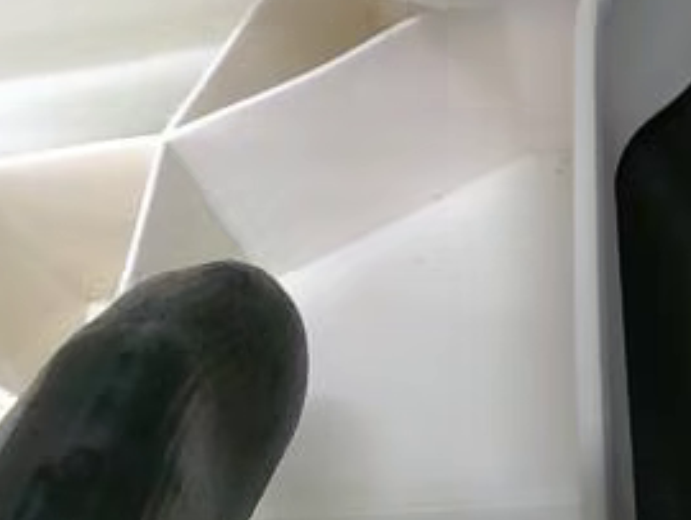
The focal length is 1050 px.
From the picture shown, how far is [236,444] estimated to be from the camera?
86mm

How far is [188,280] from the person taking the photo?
9.4cm

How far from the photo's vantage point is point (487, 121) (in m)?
0.15

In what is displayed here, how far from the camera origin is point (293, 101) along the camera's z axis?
0.458 feet

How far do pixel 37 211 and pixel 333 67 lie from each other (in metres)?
0.05

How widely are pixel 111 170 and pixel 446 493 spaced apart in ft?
0.21

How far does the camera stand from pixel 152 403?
0.07 m

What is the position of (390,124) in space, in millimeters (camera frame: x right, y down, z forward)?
(6, -19, 146)

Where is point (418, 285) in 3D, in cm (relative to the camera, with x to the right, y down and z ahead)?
(1.1, 0.4, 15.2)

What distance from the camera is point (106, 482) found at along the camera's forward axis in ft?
0.21

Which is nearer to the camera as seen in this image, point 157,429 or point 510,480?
point 157,429

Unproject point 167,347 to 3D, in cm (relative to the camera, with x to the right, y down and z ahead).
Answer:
(-1.3, 0.6, 7.7)

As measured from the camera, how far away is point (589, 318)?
109mm

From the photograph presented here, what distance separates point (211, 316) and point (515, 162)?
8.2 cm

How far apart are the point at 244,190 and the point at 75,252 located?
0.095 feet

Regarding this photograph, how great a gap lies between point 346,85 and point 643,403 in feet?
0.19

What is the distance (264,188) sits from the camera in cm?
14.9

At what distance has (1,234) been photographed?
0.520 feet

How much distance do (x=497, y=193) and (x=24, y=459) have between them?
10.1 cm
